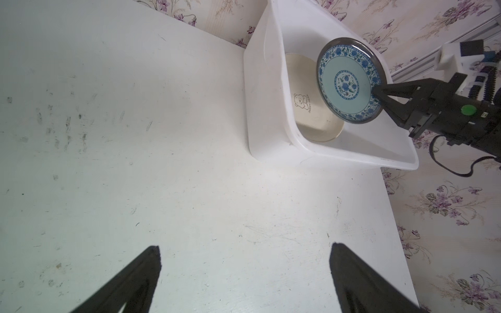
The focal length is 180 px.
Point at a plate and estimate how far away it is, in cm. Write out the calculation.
Position in the image: (350, 71)
Endpoints: (351, 38), (351, 122)
Span in the image = 122 − 38 = 84 px
True span ≈ 14.9 cm
Depth = focal length × true span ÷ span in the image = 180 × 14.9 ÷ 84 = 31.9 cm
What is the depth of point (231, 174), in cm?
32.3
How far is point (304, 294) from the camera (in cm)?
33.5
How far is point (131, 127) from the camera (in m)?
0.264
